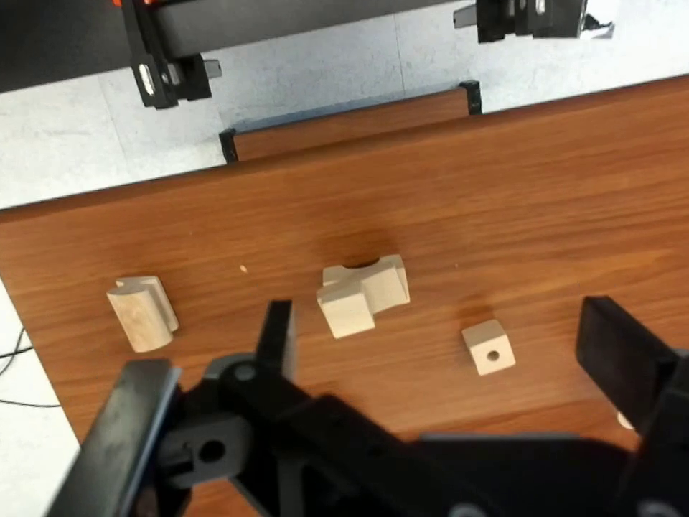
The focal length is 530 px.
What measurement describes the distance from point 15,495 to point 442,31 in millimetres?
1647

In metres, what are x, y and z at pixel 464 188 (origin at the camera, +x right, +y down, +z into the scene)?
(0.090, -0.053, 0.395)

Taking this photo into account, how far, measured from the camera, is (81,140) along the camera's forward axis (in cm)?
112.9

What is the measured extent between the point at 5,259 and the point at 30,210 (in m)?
0.04

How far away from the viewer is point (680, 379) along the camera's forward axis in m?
0.10

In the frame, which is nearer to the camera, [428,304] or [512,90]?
[428,304]

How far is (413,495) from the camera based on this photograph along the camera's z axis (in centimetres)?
7.2

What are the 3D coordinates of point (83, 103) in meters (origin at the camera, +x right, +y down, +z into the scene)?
(-0.542, -0.322, 1.104)

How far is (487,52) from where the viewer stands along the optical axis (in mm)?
1083

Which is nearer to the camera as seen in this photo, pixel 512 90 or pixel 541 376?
pixel 541 376

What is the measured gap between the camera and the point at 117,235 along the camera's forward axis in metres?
0.41

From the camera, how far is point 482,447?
0.09 metres

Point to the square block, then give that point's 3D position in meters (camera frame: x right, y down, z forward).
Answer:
(490, 347), at (0.117, 0.071, 0.418)

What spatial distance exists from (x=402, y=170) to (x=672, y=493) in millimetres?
333

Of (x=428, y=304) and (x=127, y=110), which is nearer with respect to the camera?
(x=428, y=304)

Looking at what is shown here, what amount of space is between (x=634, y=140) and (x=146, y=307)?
38.4cm

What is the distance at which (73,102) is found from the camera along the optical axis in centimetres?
110.2

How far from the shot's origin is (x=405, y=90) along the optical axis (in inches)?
43.61
